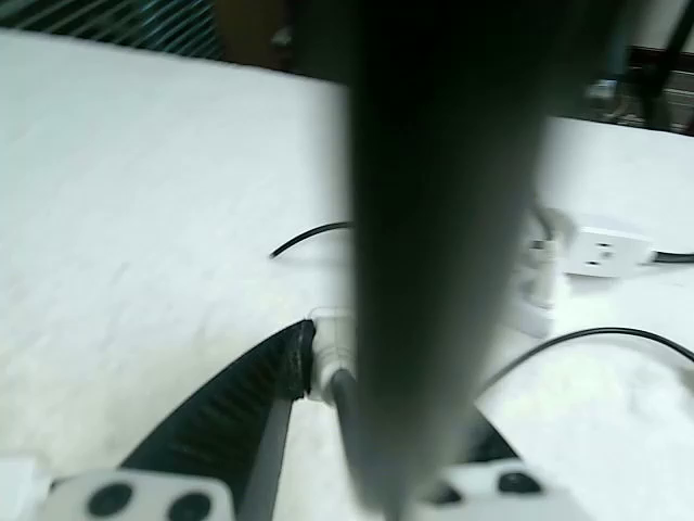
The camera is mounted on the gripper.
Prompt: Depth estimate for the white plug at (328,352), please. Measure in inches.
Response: Around 4.7 inches.

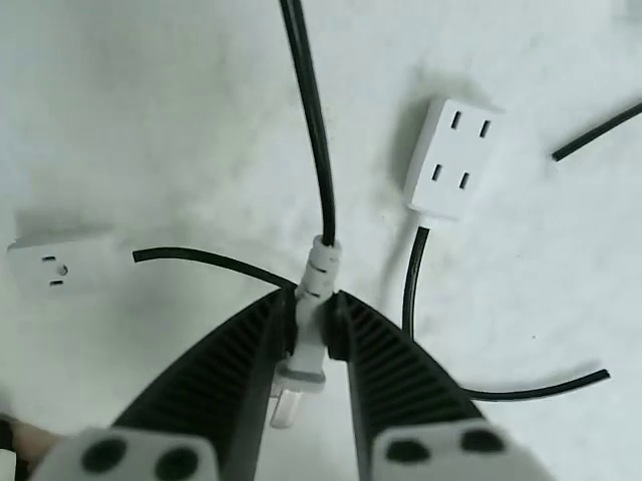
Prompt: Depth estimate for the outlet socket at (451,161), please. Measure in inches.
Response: Around 7.2 inches.

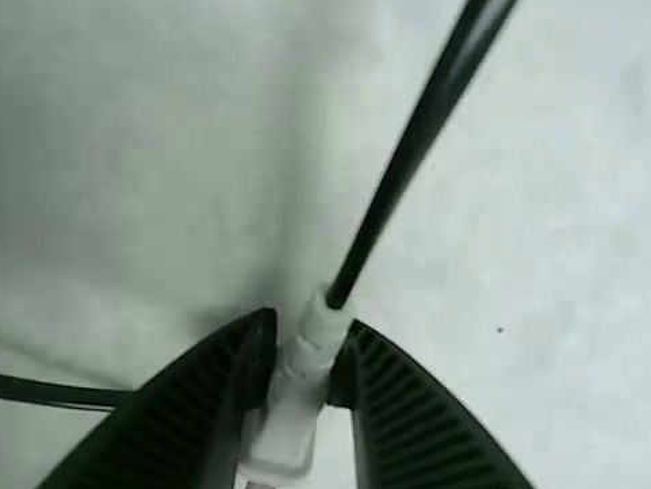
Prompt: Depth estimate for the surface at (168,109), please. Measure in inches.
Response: Around 4.0 inches.

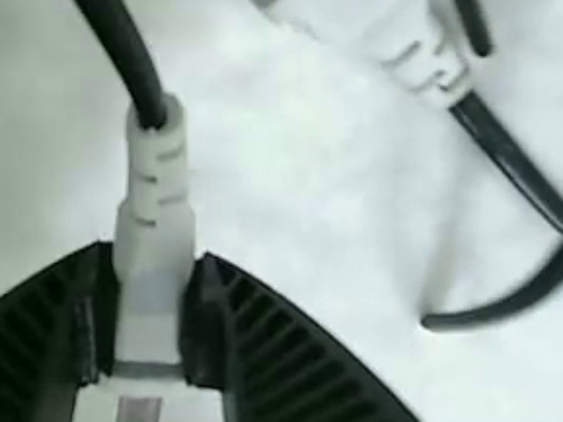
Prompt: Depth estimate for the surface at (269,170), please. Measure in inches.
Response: Around 6.0 inches.

